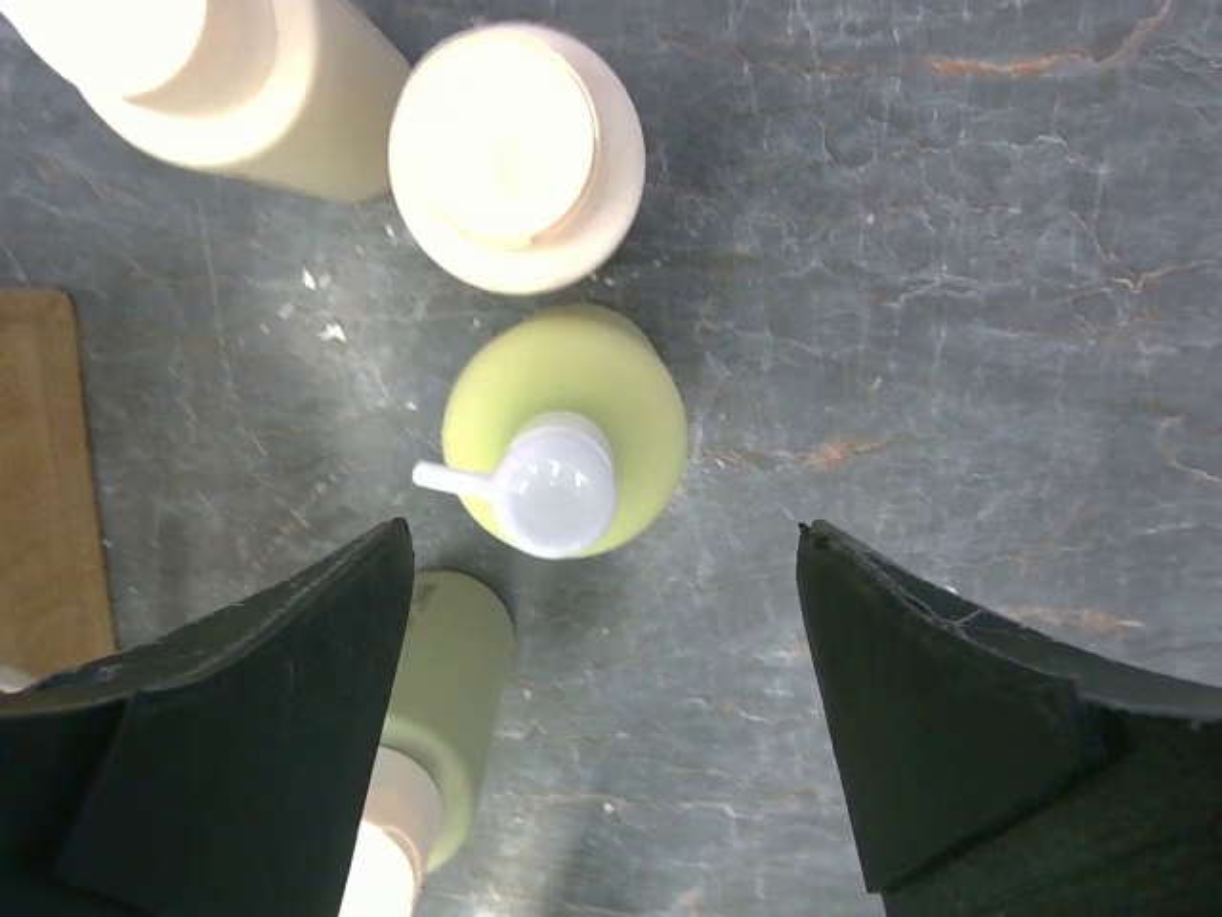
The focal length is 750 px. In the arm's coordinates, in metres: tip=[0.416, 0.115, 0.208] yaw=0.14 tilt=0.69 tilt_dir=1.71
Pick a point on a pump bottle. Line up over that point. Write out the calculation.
Pump bottle: pixel (564, 436)
Where the gripper would land: (602, 508)
Offset right in the image: about -0.009 m
Offset up in the image: about 0.016 m
Image right, in the arm's axes = (cos(yaw), sin(yaw)) = (cos(0.14), sin(0.14)) = (0.990, 0.140)
Image up, in the arm's axes = (-sin(yaw), cos(yaw)) = (-0.140, 0.990)
Move = offset right * image right + offset up * image up = -0.009 * (0.990, 0.140) + 0.016 * (-0.140, 0.990) = (-0.011, 0.015) m
Goal = tip + move = (0.416, 0.115) + (-0.011, 0.015) = (0.405, 0.130) m
Length of the move = sqrt((-0.011)^2 + 0.015^2) = 0.019 m
Lined up before moving (within 0.02 m)? 0.019 < 0.02, so yes
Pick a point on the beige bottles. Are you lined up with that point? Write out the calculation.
Beige bottles: pixel (226, 86)
Where the gripper would land: (602, 508)
Offset right in the image: about -0.092 m
Offset up in the image: about 0.100 m
Image right, in the arm's axes = (cos(yaw), sin(yaw)) = (cos(0.14), sin(0.14)) = (0.990, 0.140)
Image up, in the arm's axes = (-sin(yaw), cos(yaw)) = (-0.140, 0.990)
Move = offset right * image right + offset up * image up = -0.092 * (0.990, 0.140) + 0.100 * (-0.140, 0.990) = (-0.105, 0.086) m
Goal = tip + move = (0.416, 0.115) + (-0.105, 0.086) = (0.311, 0.201) m
Length of the move = sqrt((-0.105)^2 + 0.086^2) = 0.136 m
Lined up (within 0.02 m)? 0.136 >= 0.02, so no
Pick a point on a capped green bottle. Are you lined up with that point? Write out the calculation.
Capped green bottle: pixel (436, 734)
Where the gripper would land: (602, 508)
Offset right in the image: about -0.055 m
Offset up in the image: about -0.092 m
Image right, in the arm's axes = (cos(yaw), sin(yaw)) = (cos(0.14), sin(0.14)) = (0.990, 0.140)
Image up, in the arm's axes = (-sin(yaw), cos(yaw)) = (-0.140, 0.990)
Move = offset right * image right + offset up * image up = -0.055 * (0.990, 0.140) + (-0.092) * (-0.140, 0.990) = (-0.042, -0.099) m
Goal = tip + move = (0.416, 0.115) + (-0.042, -0.099) = (0.374, 0.016) m
Length of the move = sqrt((-0.042)^2 + (-0.099)^2) = 0.108 m
Lined up (within 0.02 m)? 0.108 >= 0.02, so no
